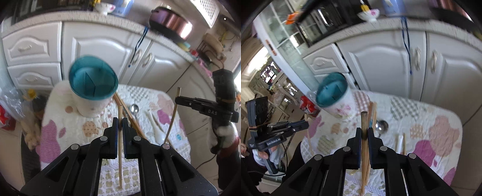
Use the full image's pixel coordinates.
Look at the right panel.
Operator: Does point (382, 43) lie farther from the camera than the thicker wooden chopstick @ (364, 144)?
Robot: Yes.
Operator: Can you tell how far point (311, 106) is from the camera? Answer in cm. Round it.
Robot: It's roughly 105 centimeters from the lens.
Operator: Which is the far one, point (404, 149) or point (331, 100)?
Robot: The farther one is point (331, 100).
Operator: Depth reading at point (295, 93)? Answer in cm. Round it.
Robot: Around 194 centimeters.
